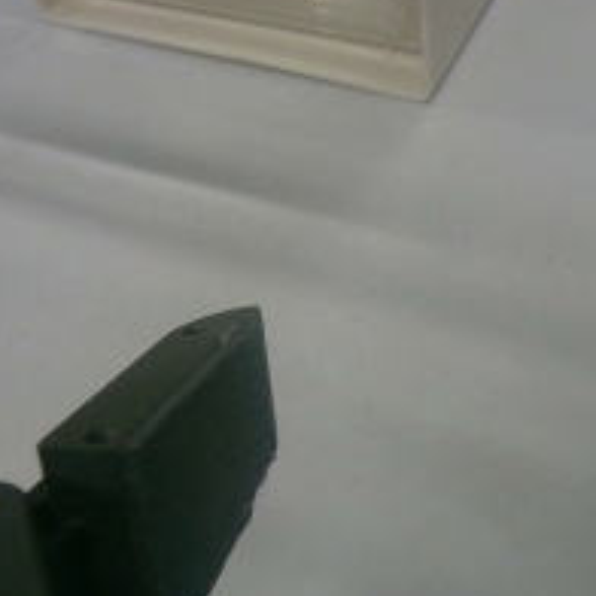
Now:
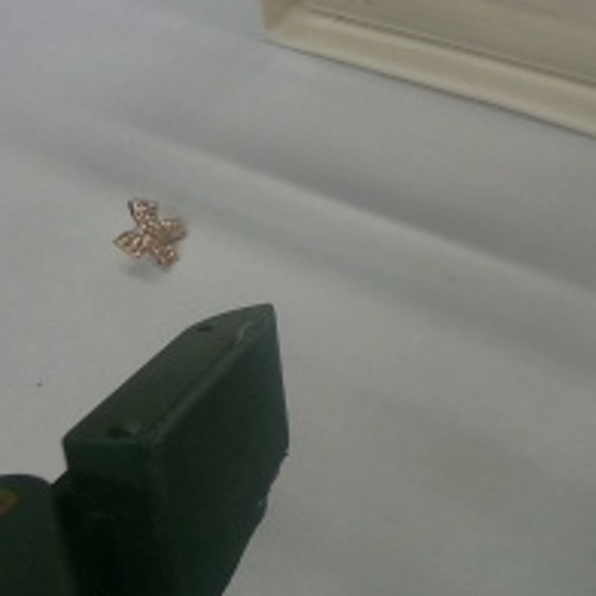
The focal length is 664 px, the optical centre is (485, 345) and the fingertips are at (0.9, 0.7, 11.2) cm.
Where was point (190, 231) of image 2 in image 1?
out of view
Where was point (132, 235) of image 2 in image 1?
out of view
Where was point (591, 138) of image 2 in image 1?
[338, 85]
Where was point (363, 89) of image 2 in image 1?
[134, 59]
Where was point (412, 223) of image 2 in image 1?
[170, 174]
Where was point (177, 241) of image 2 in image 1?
out of view
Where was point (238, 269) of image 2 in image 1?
[10, 231]
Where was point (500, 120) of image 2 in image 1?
[257, 77]
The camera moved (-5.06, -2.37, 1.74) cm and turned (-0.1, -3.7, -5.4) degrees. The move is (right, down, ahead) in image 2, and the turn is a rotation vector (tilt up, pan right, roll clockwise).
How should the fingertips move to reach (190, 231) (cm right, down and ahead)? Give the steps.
In image 1: out of view, so can't triangulate
Estimated depth ≈ 16.8 cm
Right of the camera = (x − centre x) × depth ÷ focal length = (190 − 485) × 16.8 ÷ 664 = -7.5 cm
Down from the camera = (y − centre y) × depth ÷ focal length = (231 − 345) × 16.8 ÷ 664 = -2.9 cm
Offset = (right, down, depth) − fingertips = (-7.5, -2.9, 16.8) − (0.9, 0.7, 11.2) = (-8.4, -3.6, 5.6) cm
Between the fingers? no
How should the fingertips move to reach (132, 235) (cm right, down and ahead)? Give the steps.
In image 1: out of view, so can't triangulate
Estimated depth ≈ 15.8 cm
Right of the camera = (x − centre x) × depth ÷ focal length = (132 − 485) × 15.8 ÷ 664 = -8.4 cm
Down from the camera = (y − centre y) × depth ÷ focal length = (235 − 345) × 15.8 ÷ 664 = -2.6 cm
Offset = (right, down, depth) − fingertips = (-8.4, -2.6, 15.8) − (0.9, 0.7, 11.2) = (-9.3, -3.3, 4.6) cm
Between the fingers? no
